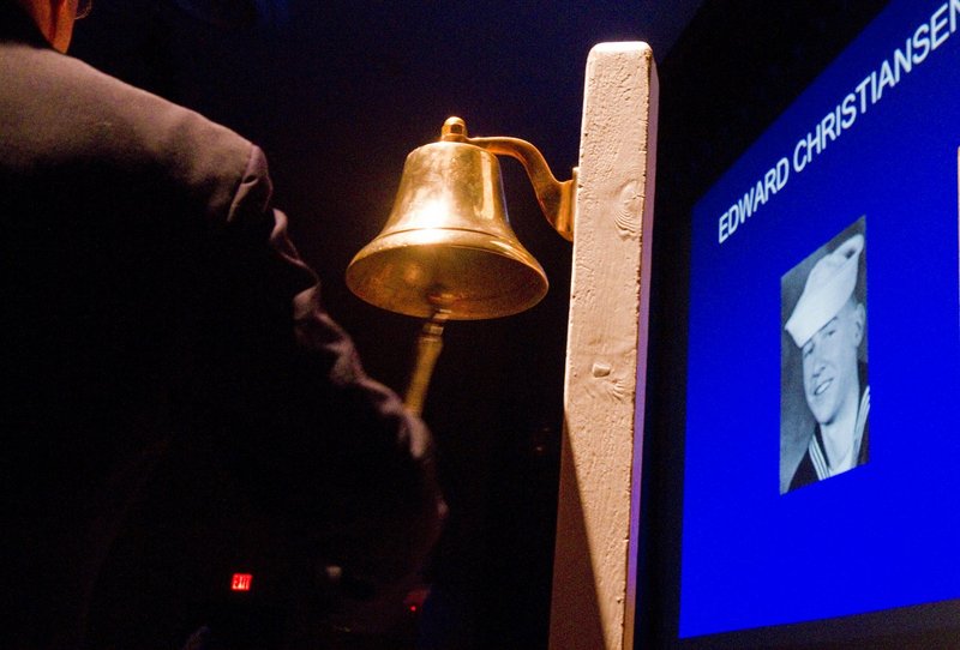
Prompt: Camera distance of the bell mouth (metres)? Tell me briefly.
Response: Approximately 1.42 m.

Prompt: Quick question, how long is the bell mouth (metres)? Tell me briefly.
Response: Best guess, 0.20 m.

